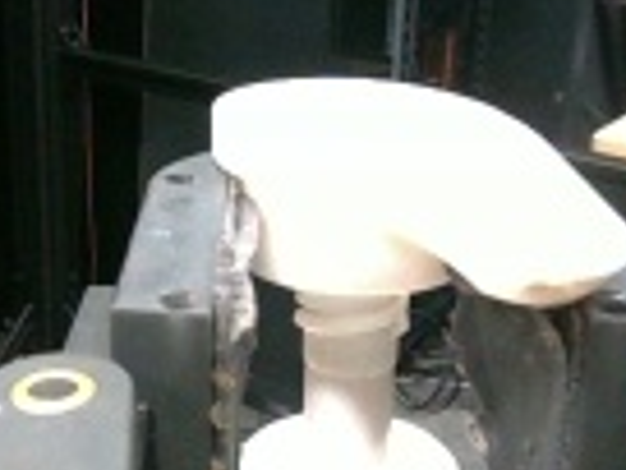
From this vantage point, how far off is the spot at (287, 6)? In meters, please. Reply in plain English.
The picture puts the spot at (287, 6) at a depth of 1.65m.
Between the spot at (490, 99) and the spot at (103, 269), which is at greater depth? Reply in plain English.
Comparing the spot at (490, 99) with the spot at (103, 269), the object at greater depth is the spot at (490, 99).
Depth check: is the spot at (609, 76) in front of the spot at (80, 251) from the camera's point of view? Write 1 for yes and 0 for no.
0
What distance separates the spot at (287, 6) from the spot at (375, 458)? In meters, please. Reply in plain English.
The Euclidean distance from the spot at (287, 6) to the spot at (375, 458) measures 1.62m.
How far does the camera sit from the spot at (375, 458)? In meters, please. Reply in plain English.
The scene depth at the spot at (375, 458) is 0.09m.
